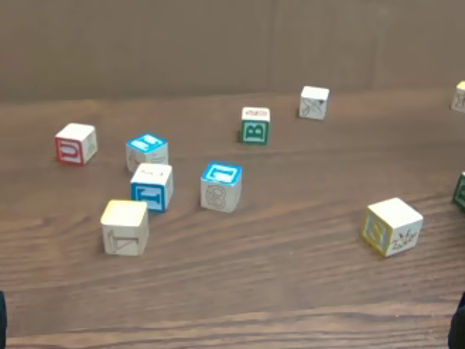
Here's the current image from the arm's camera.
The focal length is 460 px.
Prompt: 0.03 m of clearance, enough for the whitish printed cube at [392, 228]?
Options: Yes | No
Response: No

Prompt: How far from the camera would you say the whitish printed cube at [392, 228] is?
Options: 0.166 m | 0.338 m
Response: 0.338 m

